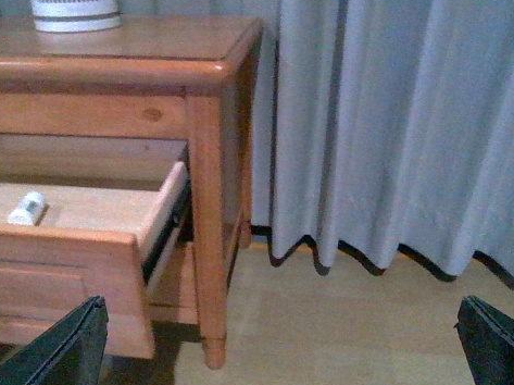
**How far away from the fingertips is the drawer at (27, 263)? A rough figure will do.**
Approximately 34 cm.

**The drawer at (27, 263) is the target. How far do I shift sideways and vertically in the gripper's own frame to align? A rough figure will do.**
Left 20 cm, then down 16 cm.

